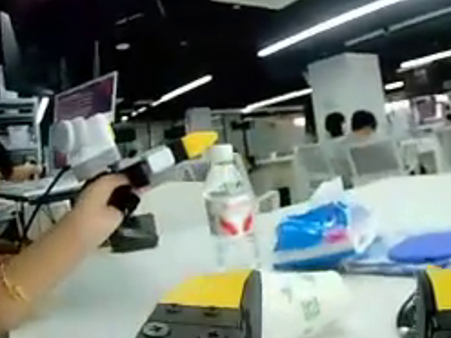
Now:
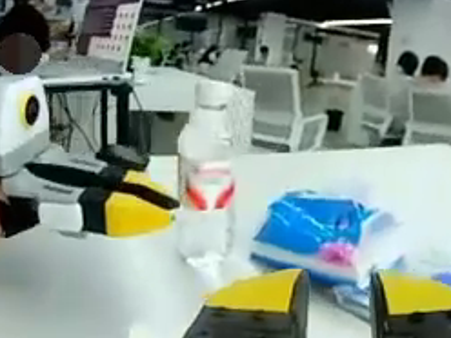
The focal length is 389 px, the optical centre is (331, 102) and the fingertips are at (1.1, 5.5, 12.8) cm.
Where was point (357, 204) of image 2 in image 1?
[336, 202]
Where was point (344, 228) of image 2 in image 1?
[334, 220]
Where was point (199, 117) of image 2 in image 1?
[215, 172]
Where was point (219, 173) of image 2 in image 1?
[240, 205]
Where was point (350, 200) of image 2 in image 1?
[331, 202]
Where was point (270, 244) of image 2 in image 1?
[285, 249]
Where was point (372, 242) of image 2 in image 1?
[357, 223]
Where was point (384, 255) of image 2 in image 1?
[367, 229]
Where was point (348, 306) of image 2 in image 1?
[354, 269]
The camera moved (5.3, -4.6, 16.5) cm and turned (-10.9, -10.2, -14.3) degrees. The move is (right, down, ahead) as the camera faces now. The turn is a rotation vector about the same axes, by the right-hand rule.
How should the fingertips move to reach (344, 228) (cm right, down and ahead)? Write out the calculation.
In image 1: (334, 220)
Lens distortion: small
Corrected for the turn = (334, 220) rotated by (10.9, 10.2, 14.3) degrees = (382, 150)
Parallax in y = 150 − 228 = -78 px
Pixels from centre = 150 − 102 = 48 px
Depth = (focal length × move down − pixels from centre × move ahead) / parallax = (389 × (-4.6) − 48 × 16.5) / (-78) = (-1789.4 − 792) / (-78) = -2581.4 / (-78) = 33.1 cm
Right of the camera ≈ 1.2 cm
Down from the camera ≈ 11.1 cm
From the fingertips = (right, down, depth) − fingertips = (1.2, 11.1, 33.1) − (1.1, 5.5, 12.8) = (0.1, 5.6, 20.3) cm
Between the fingers? no
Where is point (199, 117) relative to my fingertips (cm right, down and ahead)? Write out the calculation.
In image 1: (215, 172)
Lens distortion: small
Corrected for the turn = (215, 172) rotated by (10.9, 10.2, 14.3) degrees = (284, 76)
Parallax in x = 284 − 199 = 85 px
Pixels from centre = 284 − 331 = -47 px
Depth = (focal length × move right − pixels from centre × move ahead) / parallax = (389 × 5.3 − (-47) × 16.5) / 85 = (2061.7 − (-775.5)) / 85 = 2837.2 / 85 = 33.4 cm
Right of the camera ≈ -11.8 cm
Down from the camera ≈ 1.3 cm
From the fingertips = (right, down, depth) − fingertips = (-11.8, 1.3, 33.4) − (1.1, 5.5, 12.8) = (-12.9, -4.2, 20.6) cm
Between the fingers? no
